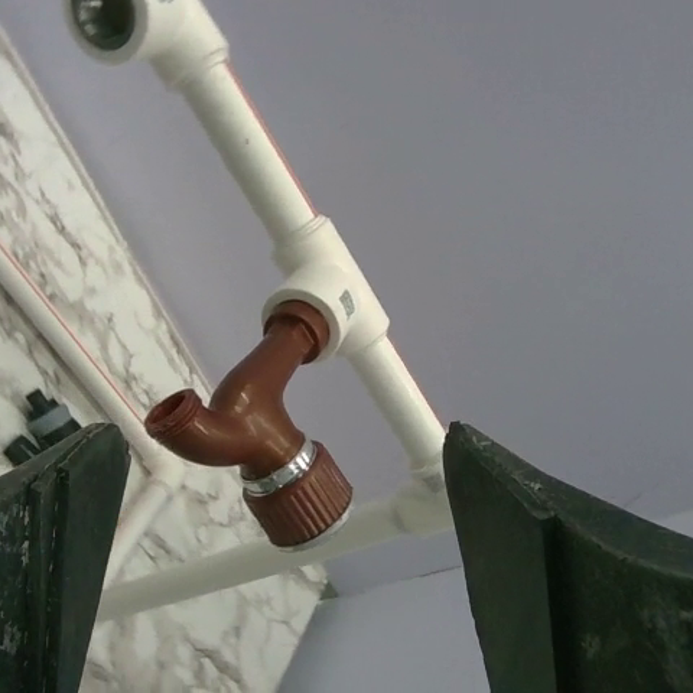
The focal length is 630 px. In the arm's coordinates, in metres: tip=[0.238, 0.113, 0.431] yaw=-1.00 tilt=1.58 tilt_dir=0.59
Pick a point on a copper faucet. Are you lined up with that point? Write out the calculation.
Copper faucet: pixel (243, 433)
Where the gripper would land if it went straight down: left of the picture
Gap right in the picture ≈ 0.034 m
Gap up in the picture ≈ 0.036 m
Picture right, in the arm's axes = (cos(yaw), sin(yaw)) = (cos(-1.00), sin(-1.00)) = (0.540, -0.841)
Picture up, in the arm's axes = (-sin(yaw), cos(yaw)) = (0.841, 0.540)
Move = gap right × picture right + gap up × picture up = 0.034 × (0.540, -0.841) + 0.036 × (0.841, 0.540) = (0.049, -0.009) m
New position = tip + move = (0.238, 0.113) + (0.049, -0.009) = (0.287, 0.104) m
Length of the move = √(0.049² + (-0.009)²) = 0.050 m
Lined up (within 0.02 m)? 0.050 ≥ 0.02, so no
